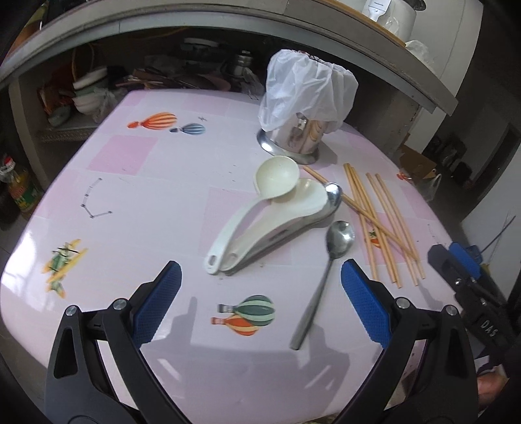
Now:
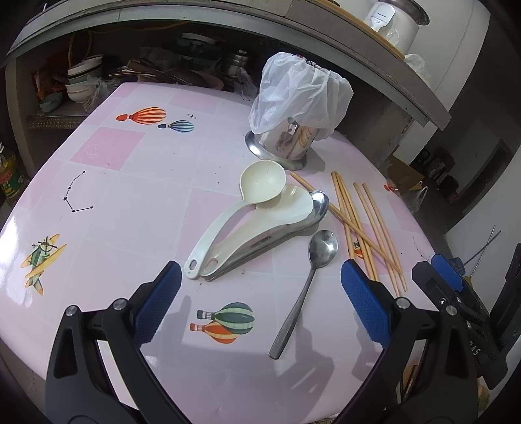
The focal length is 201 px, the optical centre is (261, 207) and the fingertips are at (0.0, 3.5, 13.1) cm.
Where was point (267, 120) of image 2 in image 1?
[276, 117]
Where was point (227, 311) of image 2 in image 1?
[248, 304]
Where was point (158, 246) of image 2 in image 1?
[179, 244]
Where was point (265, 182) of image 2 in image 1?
[280, 177]
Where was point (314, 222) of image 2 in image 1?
[329, 213]
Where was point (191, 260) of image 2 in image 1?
[210, 256]
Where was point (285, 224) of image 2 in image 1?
[301, 217]
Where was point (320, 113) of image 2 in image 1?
[327, 106]
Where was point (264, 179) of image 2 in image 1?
[278, 174]
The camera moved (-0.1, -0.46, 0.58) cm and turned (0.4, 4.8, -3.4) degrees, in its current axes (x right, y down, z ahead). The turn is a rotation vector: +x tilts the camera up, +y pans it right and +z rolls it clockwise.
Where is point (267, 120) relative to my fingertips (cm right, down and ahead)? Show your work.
Same point in image 1: (276, 117)
Lens distortion: small
With the camera's turn undone = (276, 117) rotated by (-0.4, -4.8, 3.4) degrees = (264, 120)
Shift in x = 264 − 267 = -3 px, too small to triangulate
Estimated depth ≈ 26.8 cm
Right of the camera ≈ 0.7 cm
Down from the camera ≈ -12.4 cm
Offset = (right, down, depth) − fingertips = (0.7, -12.4, 26.8) − (0.0, 3.5, 13.1) = (0.7, -15.9, 13.7) cm
Between the fingers? no
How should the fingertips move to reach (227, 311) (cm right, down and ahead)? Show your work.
Same point in image 1: (248, 304)
Lens distortion: too large to triangulate
Estimated depth ≈ 15.5 cm
Right of the camera ≈ -3.0 cm
Down from the camera ≈ 9.0 cm
Offset = (right, down, depth) − fingertips = (-3.0, 9.0, 15.5) − (0.0, 3.5, 13.1) = (-3.0, 5.5, 2.4) cm
Between the fingers? no
